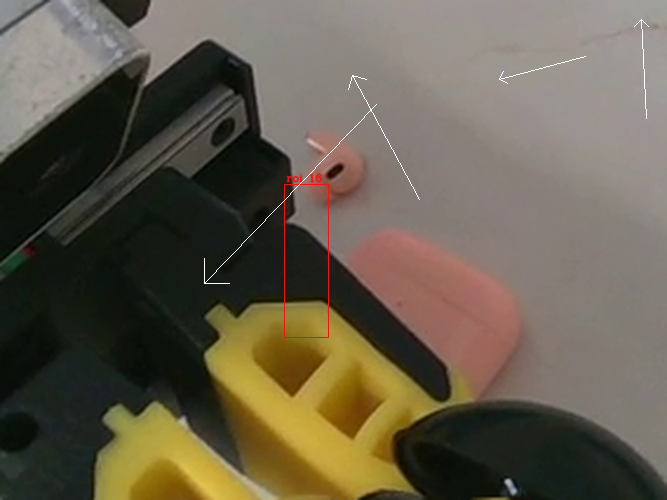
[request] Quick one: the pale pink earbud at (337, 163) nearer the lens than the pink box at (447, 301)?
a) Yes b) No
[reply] b
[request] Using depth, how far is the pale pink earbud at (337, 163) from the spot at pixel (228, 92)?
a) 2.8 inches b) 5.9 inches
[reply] b
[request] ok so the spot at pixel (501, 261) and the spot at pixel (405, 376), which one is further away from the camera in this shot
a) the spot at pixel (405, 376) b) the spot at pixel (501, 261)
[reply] b
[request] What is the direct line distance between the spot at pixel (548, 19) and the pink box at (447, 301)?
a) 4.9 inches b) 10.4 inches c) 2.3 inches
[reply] a
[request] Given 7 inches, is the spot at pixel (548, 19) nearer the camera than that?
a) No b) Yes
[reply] a
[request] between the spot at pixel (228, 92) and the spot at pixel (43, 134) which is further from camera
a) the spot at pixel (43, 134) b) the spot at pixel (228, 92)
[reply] b
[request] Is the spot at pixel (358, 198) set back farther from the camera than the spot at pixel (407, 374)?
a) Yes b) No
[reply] a
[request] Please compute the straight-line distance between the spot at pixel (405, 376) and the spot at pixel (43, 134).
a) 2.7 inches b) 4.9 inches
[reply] a
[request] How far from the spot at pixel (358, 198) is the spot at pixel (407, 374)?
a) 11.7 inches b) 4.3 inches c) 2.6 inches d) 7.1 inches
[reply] d
